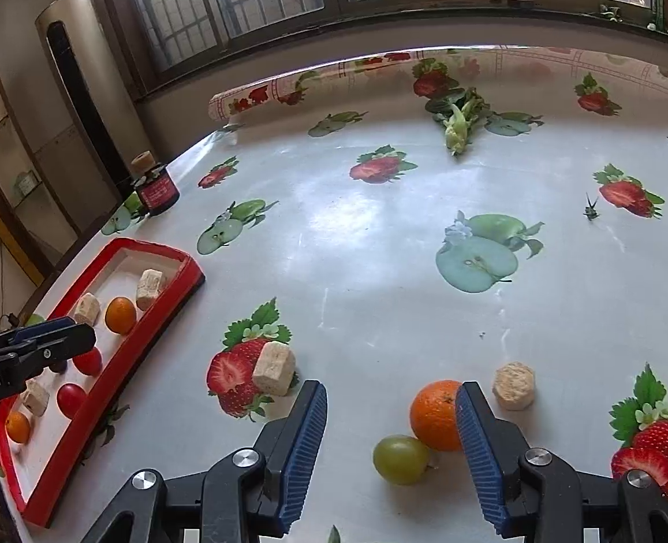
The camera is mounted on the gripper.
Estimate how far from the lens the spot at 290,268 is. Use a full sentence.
Along the camera's viewing axis, the spot at 290,268 is 29.7 cm out.

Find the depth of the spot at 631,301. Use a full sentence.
The spot at 631,301 lies at roughly 17.6 cm from the camera.

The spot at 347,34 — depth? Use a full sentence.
The z-distance from the camera to the spot at 347,34 is 116.2 cm.

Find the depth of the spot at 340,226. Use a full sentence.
In this image, the depth of the spot at 340,226 is roughly 31.9 cm.

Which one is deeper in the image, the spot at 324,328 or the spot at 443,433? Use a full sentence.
Between the spot at 324,328 and the spot at 443,433, the one that lies farther from the camera is the spot at 324,328.

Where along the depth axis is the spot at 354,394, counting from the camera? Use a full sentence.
By my estimate, the spot at 354,394 is 19.9 cm from the camera.

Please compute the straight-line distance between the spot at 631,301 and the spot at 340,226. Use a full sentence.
From the spot at 631,301 to the spot at 340,226 it is 24.7 cm.

